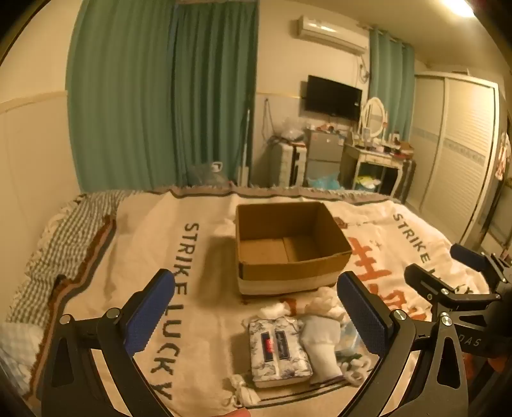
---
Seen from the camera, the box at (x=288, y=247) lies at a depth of 50 centimetres.
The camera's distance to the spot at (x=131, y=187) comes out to 121 centimetres.
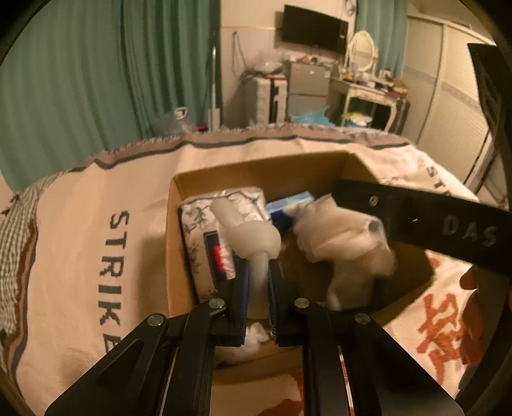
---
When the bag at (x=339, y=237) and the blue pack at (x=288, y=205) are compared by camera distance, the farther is the blue pack.
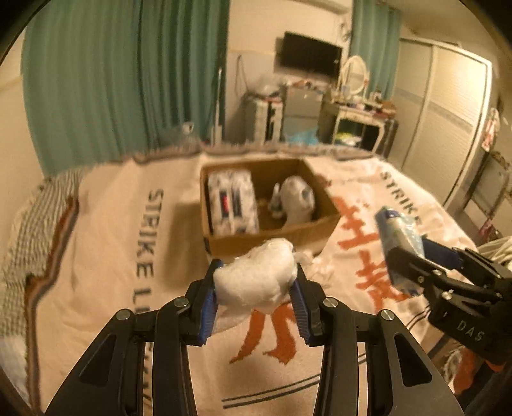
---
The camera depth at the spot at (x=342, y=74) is 169 centimetres.
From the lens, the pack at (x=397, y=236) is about 13 centimetres away.
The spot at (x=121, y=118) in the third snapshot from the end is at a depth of 94 centimetres.
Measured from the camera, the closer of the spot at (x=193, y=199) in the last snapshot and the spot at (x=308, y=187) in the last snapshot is the spot at (x=308, y=187) in the last snapshot.
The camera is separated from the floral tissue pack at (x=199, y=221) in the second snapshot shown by 17 centimetres.
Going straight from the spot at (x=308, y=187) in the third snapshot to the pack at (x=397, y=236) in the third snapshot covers 24 centimetres.
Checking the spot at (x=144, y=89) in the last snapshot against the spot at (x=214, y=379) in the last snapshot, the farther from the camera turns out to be the spot at (x=144, y=89) in the last snapshot.
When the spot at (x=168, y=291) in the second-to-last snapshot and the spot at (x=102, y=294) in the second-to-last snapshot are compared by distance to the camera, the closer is the spot at (x=168, y=291) in the second-to-last snapshot.
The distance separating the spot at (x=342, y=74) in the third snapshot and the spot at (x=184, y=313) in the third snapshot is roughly 256 centimetres.
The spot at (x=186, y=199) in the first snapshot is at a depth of 65 centimetres.
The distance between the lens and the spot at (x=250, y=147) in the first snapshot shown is 215 centimetres.
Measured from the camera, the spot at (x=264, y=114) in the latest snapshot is 163 centimetres away.
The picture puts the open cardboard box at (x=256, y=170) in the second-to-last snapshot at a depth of 21 centimetres.
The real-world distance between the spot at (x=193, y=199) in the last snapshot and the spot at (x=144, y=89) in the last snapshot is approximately 190 centimetres.
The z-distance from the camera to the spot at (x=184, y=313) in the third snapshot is 7 centimetres.
